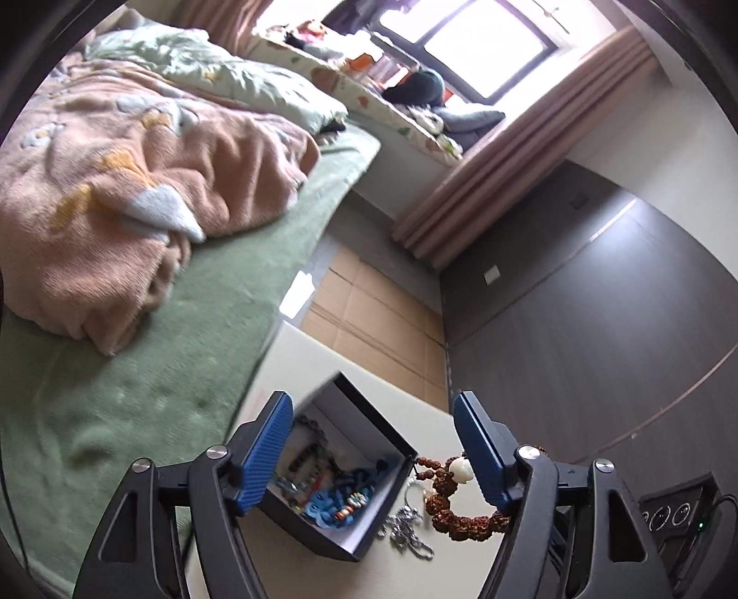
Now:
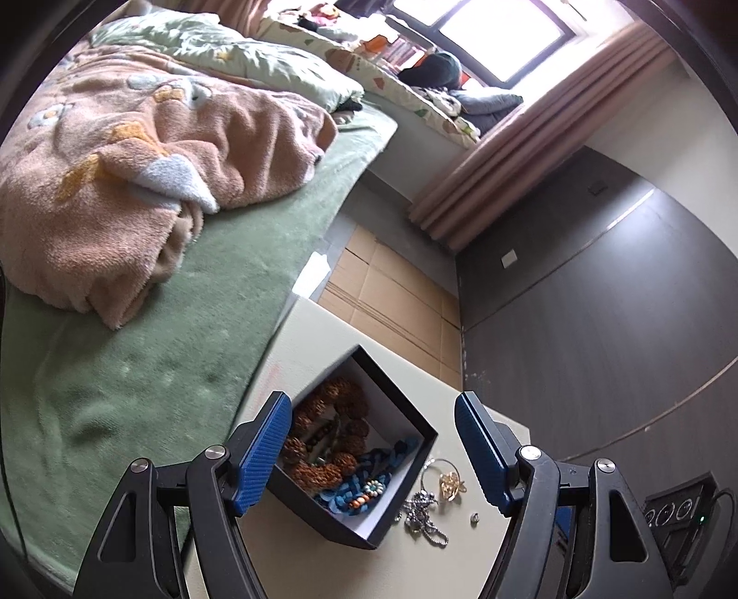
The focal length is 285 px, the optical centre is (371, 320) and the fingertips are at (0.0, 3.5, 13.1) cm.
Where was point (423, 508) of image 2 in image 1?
[407, 523]
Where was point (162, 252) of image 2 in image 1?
[152, 283]
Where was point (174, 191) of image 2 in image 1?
[162, 222]
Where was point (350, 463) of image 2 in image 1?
[335, 479]
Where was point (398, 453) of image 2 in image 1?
[380, 470]
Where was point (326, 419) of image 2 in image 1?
[310, 441]
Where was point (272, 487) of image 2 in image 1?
[263, 505]
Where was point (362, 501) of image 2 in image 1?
[347, 512]
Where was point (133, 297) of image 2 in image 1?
[126, 326]
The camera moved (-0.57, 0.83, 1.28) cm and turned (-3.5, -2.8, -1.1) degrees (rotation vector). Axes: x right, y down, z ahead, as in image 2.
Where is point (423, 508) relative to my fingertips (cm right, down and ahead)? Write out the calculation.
In image 1: (407, 523)
Lens distortion: too large to triangulate
Depth by eye ≈ 23.2 cm
Right of the camera ≈ 5.1 cm
Down from the camera ≈ 18.4 cm
Offset = (right, down, depth) − fingertips = (5.1, 18.4, 23.2) − (0.0, 3.5, 13.1) = (5.1, 14.9, 10.1) cm
Would the fingertips close on that exact spot? no
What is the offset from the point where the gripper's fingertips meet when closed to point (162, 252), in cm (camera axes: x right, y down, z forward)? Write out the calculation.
In image 1: (152, 283)
Lens distortion: too large to triangulate
Depth by eye ≈ 17.7 cm
Right of the camera ≈ -16.6 cm
Down from the camera ≈ -5.4 cm
Offset = (right, down, depth) − fingertips = (-16.6, -5.4, 17.7) − (0.0, 3.5, 13.1) = (-16.6, -8.9, 4.6) cm
Would the fingertips close on that exact spot? no
